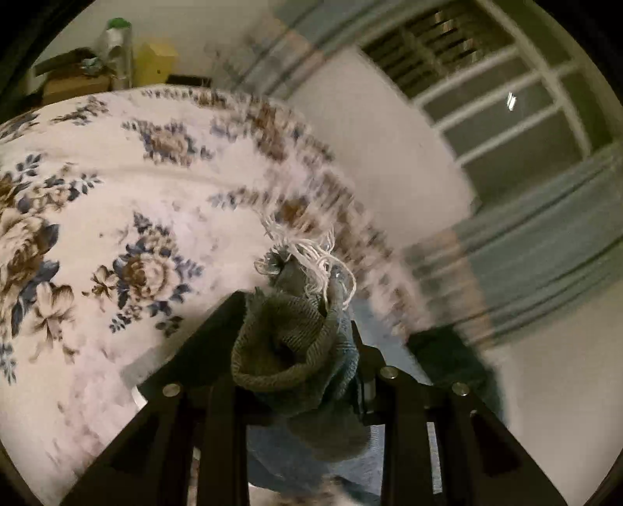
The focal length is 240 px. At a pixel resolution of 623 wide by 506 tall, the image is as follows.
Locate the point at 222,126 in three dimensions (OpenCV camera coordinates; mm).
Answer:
(-296, -450, 645)

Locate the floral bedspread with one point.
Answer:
(97, 234)

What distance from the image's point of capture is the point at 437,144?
1.102 meters

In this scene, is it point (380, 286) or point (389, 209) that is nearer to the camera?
point (380, 286)

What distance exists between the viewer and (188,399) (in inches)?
2.64

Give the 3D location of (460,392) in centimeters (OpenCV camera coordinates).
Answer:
(5.0, 4.4, 6.2)

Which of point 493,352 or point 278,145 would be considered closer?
point 278,145

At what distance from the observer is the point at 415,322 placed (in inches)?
42.47

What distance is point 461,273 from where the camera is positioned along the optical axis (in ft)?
4.074

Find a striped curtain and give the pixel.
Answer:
(545, 253)

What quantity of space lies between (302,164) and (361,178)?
1.885 ft

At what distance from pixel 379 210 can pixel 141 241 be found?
4.185 feet

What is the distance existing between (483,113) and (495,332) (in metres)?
1.415

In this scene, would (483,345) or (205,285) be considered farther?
(483,345)

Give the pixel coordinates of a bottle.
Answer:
[117,51]

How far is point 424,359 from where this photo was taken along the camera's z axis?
0.720 metres

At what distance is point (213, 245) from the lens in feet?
1.577

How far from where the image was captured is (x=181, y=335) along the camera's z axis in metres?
0.363

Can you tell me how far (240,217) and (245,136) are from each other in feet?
1.164

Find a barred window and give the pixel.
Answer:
(506,90)

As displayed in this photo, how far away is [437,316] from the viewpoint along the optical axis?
1.410 meters
